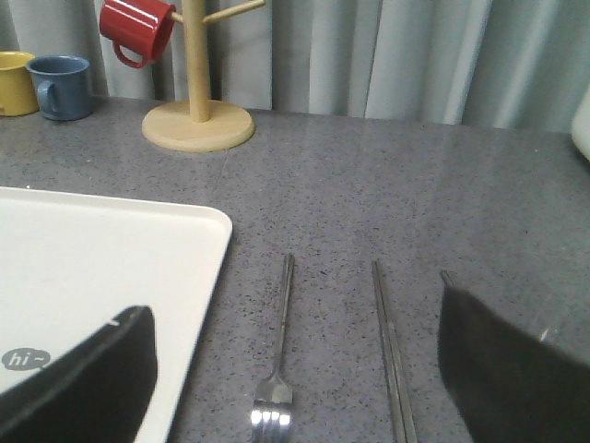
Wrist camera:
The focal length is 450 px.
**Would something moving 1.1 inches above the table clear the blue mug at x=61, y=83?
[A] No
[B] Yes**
A

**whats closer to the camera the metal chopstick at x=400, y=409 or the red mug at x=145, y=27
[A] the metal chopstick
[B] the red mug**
A

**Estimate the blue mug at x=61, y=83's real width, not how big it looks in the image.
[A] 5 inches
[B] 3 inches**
B

